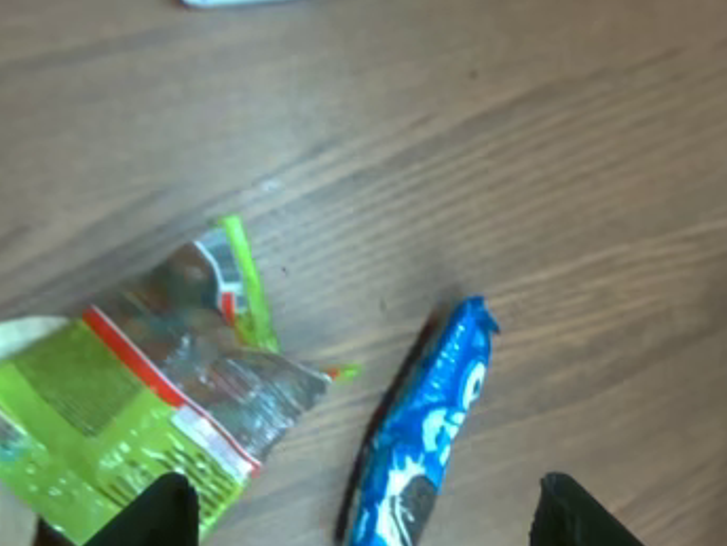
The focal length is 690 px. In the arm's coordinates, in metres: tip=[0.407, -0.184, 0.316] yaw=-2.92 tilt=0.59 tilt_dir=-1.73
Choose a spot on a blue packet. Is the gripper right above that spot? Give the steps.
Blue packet: pixel (406, 453)
Spot straight below the gripper: (228, 376)
Offset right in the picture ≈ 0.102 m
Offset up in the picture ≈ -0.046 m
Picture right, in the arm's axes = (cos(yaw), sin(yaw)) = (cos(-2.92), sin(-2.92)) = (-0.976, -0.220)
Picture up, in the arm's axes = (-sin(yaw), cos(yaw)) = (0.220, -0.976)
Move = offset right · picture right + offset up · picture up = 0.102 · (-0.976, -0.220) + (-0.046) · (0.220, -0.976) = (-0.110, 0.022) m
Goal = tip + move = (0.407, -0.184) + (-0.110, 0.022) = (0.297, -0.162) m
Length of the move = √((-0.110)² + 0.022²) = 0.112 m
Lined up (within 0.02 m)? 0.112 ≥ 0.02, so no
